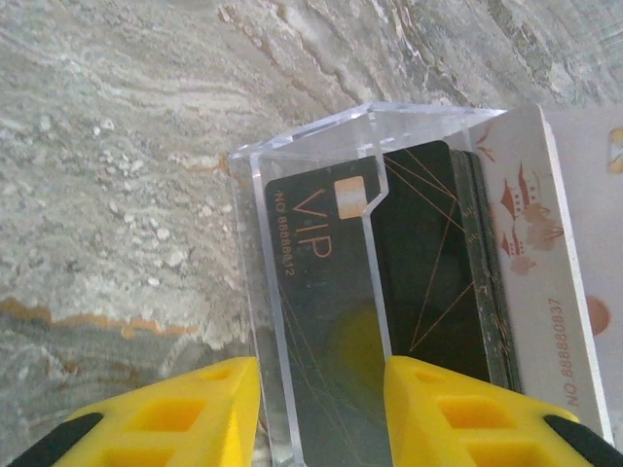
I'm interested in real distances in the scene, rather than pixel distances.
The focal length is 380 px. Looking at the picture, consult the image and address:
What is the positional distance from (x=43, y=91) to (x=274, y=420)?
110 millimetres

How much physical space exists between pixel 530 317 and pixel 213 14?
0.436ft

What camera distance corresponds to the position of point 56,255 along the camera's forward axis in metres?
0.090

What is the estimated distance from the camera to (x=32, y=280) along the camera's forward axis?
87 millimetres

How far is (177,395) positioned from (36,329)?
4.2 cm

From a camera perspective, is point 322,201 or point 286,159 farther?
point 286,159

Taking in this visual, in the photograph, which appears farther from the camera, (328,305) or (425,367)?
(328,305)

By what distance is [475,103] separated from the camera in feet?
0.730

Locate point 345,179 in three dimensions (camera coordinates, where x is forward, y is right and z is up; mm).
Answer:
(107, 8, 15)

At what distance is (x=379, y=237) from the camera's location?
0.103 m

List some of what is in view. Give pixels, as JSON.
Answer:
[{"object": "clear plastic box", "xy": [293, 165]}]

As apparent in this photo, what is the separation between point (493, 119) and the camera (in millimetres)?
102

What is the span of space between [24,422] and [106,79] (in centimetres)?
8.6

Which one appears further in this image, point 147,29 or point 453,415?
point 147,29

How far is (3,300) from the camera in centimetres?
8.3

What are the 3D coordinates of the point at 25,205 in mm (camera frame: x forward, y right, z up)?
(88, -68, 7)

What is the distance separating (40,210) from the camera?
0.089 m

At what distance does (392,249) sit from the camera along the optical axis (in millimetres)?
102
